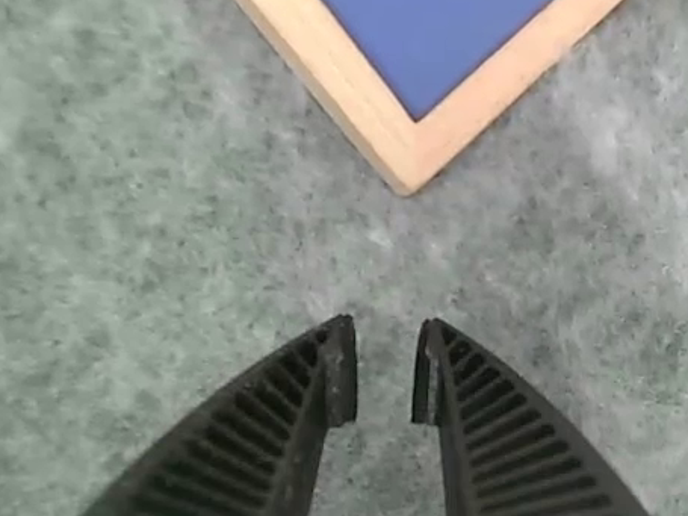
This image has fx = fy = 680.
Prompt: Need depth of the surface at (469,102) from the camera. Answer in inches.
Response: I'd say 5.1 inches.

Prompt: Is the surface at (14,344) nearer than 8 inches to the camera or not? Yes or no?
Response: yes

Prompt: Camera distance of the surface at (393,356) in inches?
Response: Somewhere near 5.5 inches.

Prompt: how about the surface at (526,82), is it farther than 10 inches from the camera
Yes or no?
Response: no

Prompt: Guess how far the surface at (522,235) is from the lens. Answer in inches.
Response: 5.8 inches from the camera.

Prompt: Along the viewing direction, how far away is the surface at (581,192) in inches?
Response: I'd estimate 5.9 inches.

Prompt: The surface at (623,17) — depth in inches?
Response: 5.9 inches, roughly.

